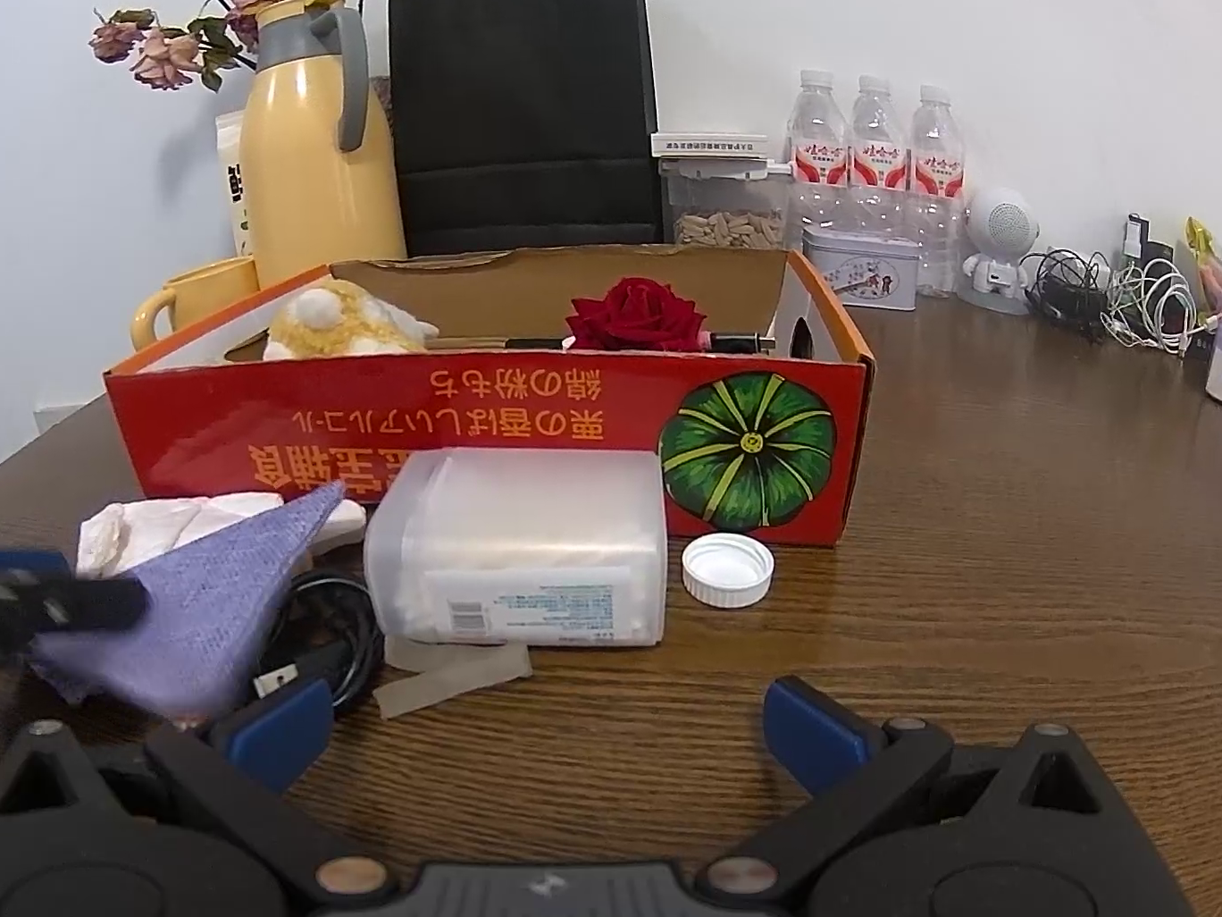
Mirror the photo across its vertical centre line. From the red rose at pixel 640,315, which way is the purple cloth pouch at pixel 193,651 now, right or left?

right

Where should a highlight box go to cover the purple cloth pouch, right or left?

left

Would it be correct to say the red rose at pixel 640,315 sits farther from the lens than the purple cloth pouch?

yes

Suppose two copies of the yellow plush toy slid sideways at the same speed in opposite directions. Which way, left or right, is the one that exits the photo last going?

right

Which word wrongly describes where the yellow plush toy is relative to the red rose at pixel 640,315, right or left?

right

